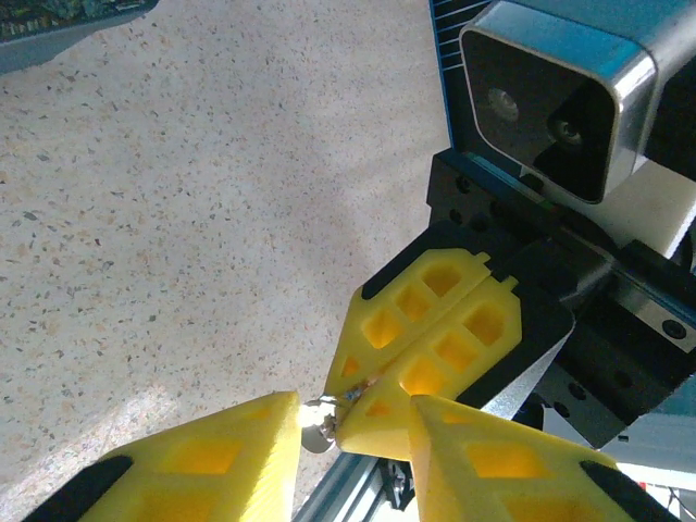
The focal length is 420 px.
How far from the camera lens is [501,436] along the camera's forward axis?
7.0cm

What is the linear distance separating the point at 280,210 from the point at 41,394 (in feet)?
0.599

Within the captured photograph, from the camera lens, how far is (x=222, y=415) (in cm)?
7.7

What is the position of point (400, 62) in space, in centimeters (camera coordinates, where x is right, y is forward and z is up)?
(6.3, 50.6, 23.8)

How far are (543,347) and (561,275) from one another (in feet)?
0.071

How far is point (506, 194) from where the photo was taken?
139mm

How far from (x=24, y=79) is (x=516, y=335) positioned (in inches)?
8.49

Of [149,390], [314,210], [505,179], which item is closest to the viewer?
[505,179]

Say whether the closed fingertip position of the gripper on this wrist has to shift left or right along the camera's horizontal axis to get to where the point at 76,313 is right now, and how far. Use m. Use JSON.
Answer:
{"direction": "left", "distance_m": 0.125}

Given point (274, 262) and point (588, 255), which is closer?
point (588, 255)

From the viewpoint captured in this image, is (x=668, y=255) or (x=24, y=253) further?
(x=24, y=253)

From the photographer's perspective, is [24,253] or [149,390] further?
[149,390]

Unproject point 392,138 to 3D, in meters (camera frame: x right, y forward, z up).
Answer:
(0.050, 0.478, 0.138)

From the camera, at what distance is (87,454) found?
193mm

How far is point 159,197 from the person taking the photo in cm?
22.9

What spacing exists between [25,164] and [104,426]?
0.124 meters

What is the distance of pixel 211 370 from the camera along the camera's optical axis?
0.255 metres

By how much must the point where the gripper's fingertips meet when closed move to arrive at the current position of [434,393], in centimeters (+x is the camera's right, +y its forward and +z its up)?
(2.2, 2.1, -0.2)

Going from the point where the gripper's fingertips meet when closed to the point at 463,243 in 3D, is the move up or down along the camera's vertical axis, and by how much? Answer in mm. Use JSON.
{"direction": "up", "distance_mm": 40}

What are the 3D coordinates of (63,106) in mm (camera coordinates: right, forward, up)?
(-129, 190, 70)

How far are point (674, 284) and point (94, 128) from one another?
0.239 metres

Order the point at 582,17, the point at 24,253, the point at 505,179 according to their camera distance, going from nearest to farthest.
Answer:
the point at 582,17, the point at 505,179, the point at 24,253

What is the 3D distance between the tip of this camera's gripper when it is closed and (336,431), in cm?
2.9

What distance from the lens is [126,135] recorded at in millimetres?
215

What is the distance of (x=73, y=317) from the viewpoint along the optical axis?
0.625 feet

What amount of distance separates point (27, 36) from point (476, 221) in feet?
0.475

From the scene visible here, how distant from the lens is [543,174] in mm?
113
